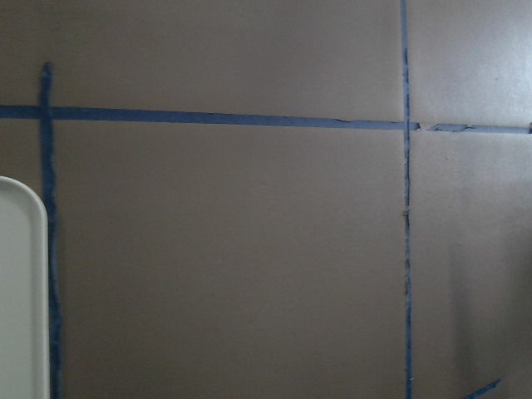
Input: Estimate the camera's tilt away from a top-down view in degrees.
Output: About 28 deg.
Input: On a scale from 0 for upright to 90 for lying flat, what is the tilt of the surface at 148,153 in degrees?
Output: About 90 deg.
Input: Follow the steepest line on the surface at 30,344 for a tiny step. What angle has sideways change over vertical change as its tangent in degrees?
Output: About 87 deg.
